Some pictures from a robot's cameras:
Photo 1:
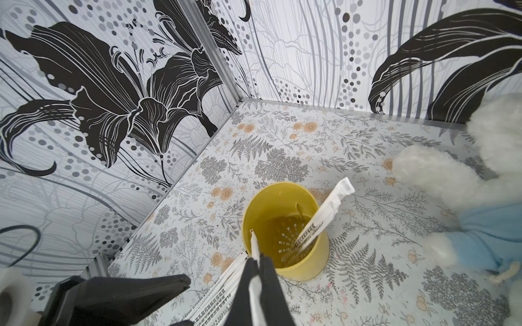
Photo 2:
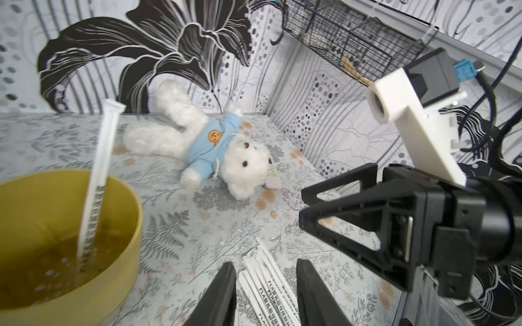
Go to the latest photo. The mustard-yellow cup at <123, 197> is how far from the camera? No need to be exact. about 8 inches
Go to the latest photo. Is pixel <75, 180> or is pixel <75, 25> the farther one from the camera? pixel <75, 25>
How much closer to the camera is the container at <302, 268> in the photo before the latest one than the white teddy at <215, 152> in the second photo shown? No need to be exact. 7 inches
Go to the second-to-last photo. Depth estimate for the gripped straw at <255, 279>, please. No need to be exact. about 3 inches
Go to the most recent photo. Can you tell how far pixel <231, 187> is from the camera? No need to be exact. about 16 inches
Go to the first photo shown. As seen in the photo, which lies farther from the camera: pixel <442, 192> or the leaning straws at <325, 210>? pixel <442, 192>
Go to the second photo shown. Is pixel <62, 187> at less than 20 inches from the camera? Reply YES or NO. YES
